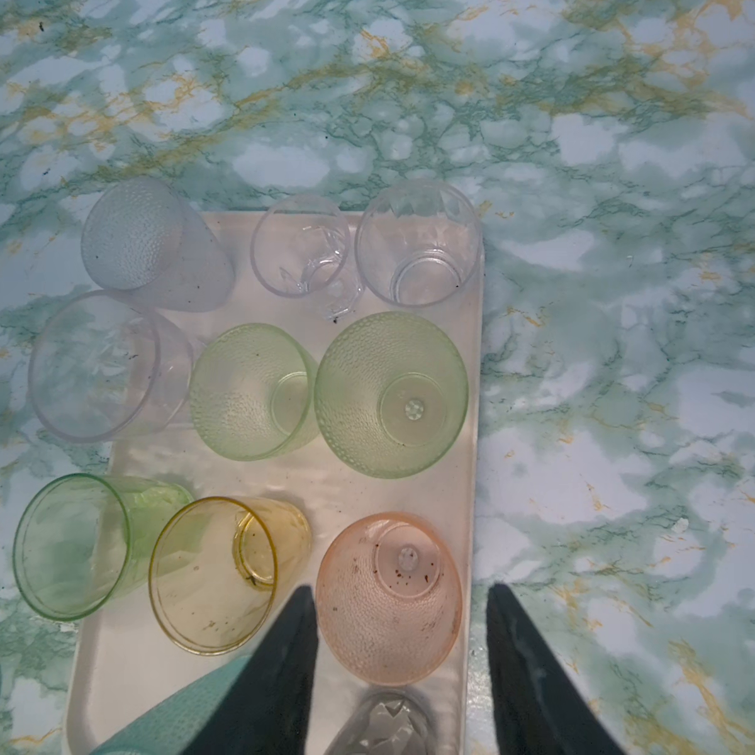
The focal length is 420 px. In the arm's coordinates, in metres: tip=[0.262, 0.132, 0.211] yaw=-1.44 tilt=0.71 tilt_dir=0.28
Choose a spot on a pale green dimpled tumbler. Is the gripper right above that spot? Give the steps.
Pale green dimpled tumbler: pixel (372, 381)
Where the gripper would land: (432, 515)
Offset right in the picture ≈ -0.023 m
Offset up in the picture ≈ 0.068 m
Picture right, in the arm's axes = (cos(yaw), sin(yaw)) = (cos(-1.44), sin(-1.44)) = (0.130, -0.991)
Picture up, in the arm's axes = (-sin(yaw), cos(yaw)) = (0.991, 0.130)
Move = offset right × picture right + offset up × picture up = -0.023 × (0.130, -0.991) + 0.068 × (0.991, 0.130) = (0.064, 0.032) m
Target = tip + move = (0.262, 0.132) + (0.064, 0.032) = (0.326, 0.164) m
Length of the move = √(0.064² + 0.032²) = 0.072 m
Lined up (within 0.02 m)? 0.072 ≥ 0.02, so no
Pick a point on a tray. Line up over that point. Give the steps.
Tray: pixel (128, 669)
Where the gripper would land: (432, 515)
Offset right in the picture ≈ -0.218 m
Offset up in the picture ≈ -0.099 m
Picture right, in the arm's axes = (cos(yaw), sin(yaw)) = (cos(-1.44), sin(-1.44)) = (0.130, -0.991)
Picture up, in the arm's axes = (-sin(yaw), cos(yaw)) = (0.991, 0.130)
Move = offset right × picture right + offset up × picture up = -0.218 × (0.130, -0.991) + (-0.099) × (0.991, 0.130) = (-0.126, 0.203) m
Target = tip + move = (0.262, 0.132) + (-0.126, 0.203) = (0.136, 0.335) m
Length of the move = √((-0.126)² + 0.203²) = 0.239 m
Lined up before the move (within 0.02 m)? 0.239 ≥ 0.02, so no
